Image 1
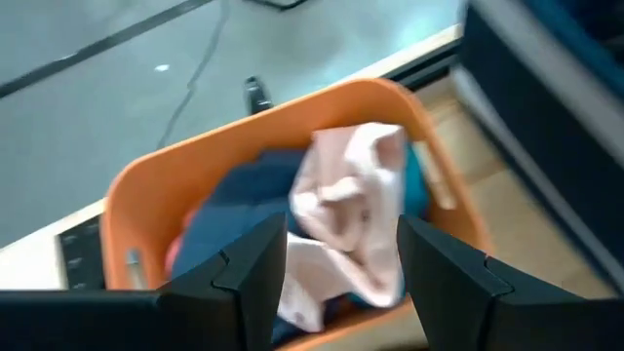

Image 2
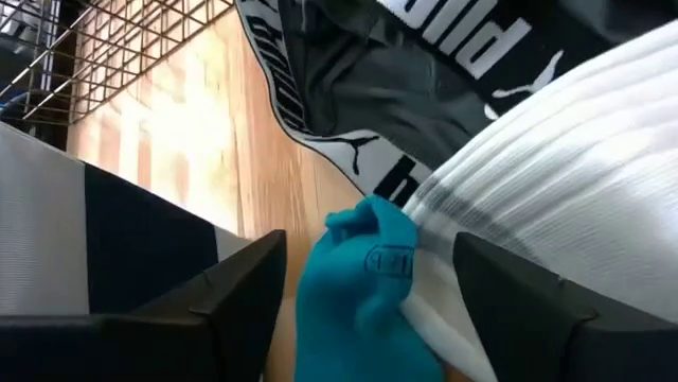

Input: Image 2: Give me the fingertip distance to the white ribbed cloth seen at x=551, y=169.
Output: about 60 mm
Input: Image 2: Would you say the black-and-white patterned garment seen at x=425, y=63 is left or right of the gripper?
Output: right
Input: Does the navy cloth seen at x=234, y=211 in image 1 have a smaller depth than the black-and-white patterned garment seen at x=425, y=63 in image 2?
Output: no
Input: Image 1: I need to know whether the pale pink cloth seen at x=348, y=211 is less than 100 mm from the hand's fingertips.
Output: yes
